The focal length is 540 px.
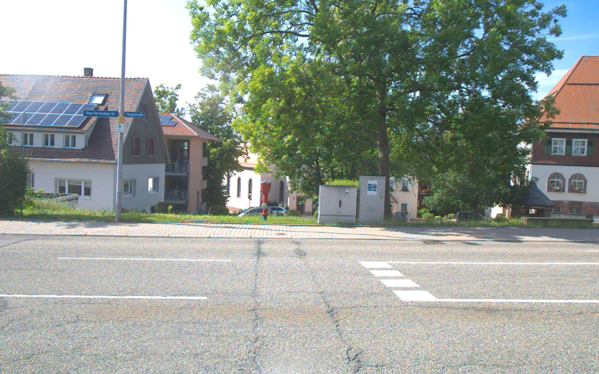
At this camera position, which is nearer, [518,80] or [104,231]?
[104,231]

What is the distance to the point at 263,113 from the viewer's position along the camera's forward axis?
1722 centimetres

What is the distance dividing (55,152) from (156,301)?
36024mm

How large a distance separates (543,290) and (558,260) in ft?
10.5

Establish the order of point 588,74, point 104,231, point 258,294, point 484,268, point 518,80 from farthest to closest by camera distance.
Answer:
point 588,74
point 518,80
point 104,231
point 484,268
point 258,294

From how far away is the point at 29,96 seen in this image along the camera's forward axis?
42.5 meters

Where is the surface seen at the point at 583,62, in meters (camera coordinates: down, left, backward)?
(-13.65, -32.82, -61.70)

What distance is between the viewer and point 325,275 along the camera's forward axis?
8566 mm

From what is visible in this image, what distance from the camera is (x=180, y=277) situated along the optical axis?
26.8ft

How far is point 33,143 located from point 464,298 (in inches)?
1526

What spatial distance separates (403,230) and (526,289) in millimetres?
7156

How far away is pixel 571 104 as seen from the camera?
192 feet

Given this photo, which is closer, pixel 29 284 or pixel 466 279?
pixel 29 284

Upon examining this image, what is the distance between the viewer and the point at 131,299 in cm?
671

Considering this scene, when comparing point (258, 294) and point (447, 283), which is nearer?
point (258, 294)

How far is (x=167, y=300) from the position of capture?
6631 millimetres

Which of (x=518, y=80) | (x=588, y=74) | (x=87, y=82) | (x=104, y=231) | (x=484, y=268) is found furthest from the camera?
(x=588, y=74)

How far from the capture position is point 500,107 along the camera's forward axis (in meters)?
16.7

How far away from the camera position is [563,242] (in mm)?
13614

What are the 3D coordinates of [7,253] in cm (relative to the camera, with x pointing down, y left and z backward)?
(121, 561, -1039)

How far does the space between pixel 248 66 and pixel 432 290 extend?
12345 millimetres

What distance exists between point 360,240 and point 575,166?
51.9 metres

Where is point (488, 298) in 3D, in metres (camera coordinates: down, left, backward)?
(1.43, -2.53, -7.16)
